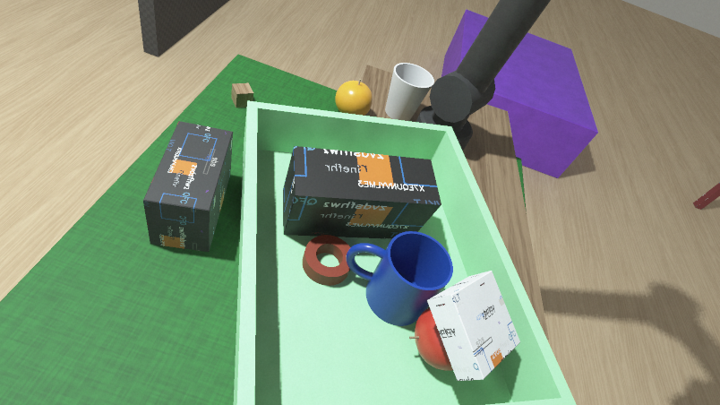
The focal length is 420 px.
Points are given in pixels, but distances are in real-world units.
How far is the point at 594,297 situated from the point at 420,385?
124.6 cm

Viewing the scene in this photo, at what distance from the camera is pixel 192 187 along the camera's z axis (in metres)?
0.427

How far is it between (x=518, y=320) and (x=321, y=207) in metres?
0.243

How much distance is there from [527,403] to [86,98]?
1580 millimetres

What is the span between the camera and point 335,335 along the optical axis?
44.1 cm

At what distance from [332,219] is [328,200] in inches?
1.79

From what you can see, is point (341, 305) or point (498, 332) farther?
point (341, 305)

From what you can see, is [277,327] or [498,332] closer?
[498,332]

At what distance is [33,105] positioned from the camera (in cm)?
131.6

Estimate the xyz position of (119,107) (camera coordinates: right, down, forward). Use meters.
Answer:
(-0.822, -0.326, 1.412)

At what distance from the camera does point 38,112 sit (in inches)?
51.30

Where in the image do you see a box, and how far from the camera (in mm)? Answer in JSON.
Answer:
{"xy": [189, 187], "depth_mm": 426}

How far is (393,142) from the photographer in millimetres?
621

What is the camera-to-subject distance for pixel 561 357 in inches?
48.59

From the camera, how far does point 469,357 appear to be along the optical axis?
36.3 centimetres

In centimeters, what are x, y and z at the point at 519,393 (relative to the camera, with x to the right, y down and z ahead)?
(16.7, 19.9, 43.7)

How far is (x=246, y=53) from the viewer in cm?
183.3

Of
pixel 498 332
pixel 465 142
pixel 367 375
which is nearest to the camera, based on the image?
pixel 498 332

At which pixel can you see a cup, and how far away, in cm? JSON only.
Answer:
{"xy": [407, 93], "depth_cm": 68.6}
